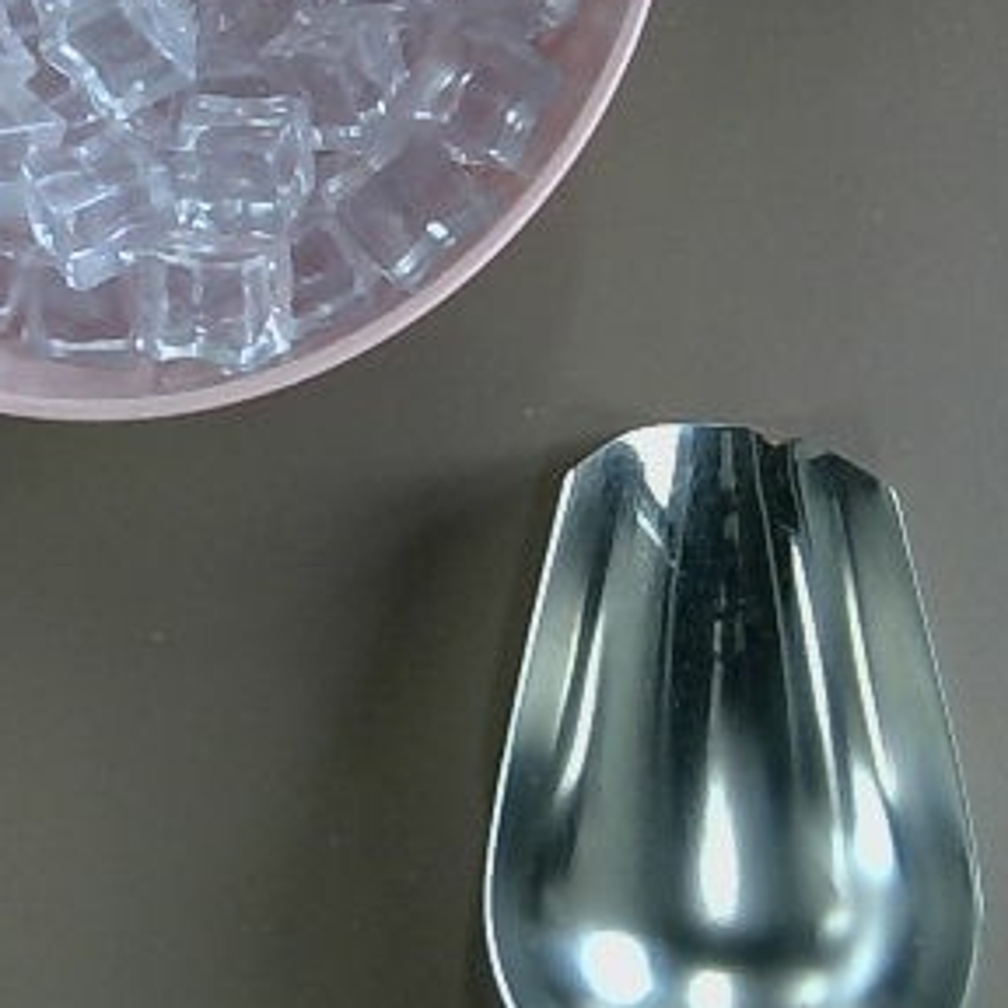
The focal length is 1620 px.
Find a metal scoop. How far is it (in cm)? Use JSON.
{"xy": [729, 855], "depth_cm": 33.8}
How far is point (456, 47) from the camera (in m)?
0.312
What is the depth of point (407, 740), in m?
0.369
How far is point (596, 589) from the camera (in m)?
0.345
